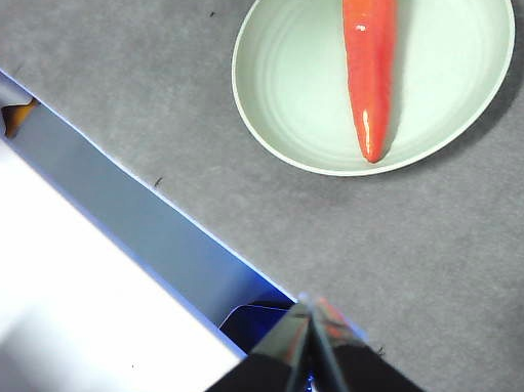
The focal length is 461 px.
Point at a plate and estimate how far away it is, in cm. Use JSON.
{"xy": [283, 90], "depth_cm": 35.7}
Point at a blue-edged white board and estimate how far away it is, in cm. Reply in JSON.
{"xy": [99, 285], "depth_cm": 38.8}
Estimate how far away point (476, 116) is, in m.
0.288
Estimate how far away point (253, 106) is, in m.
0.343
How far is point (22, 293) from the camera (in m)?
0.391
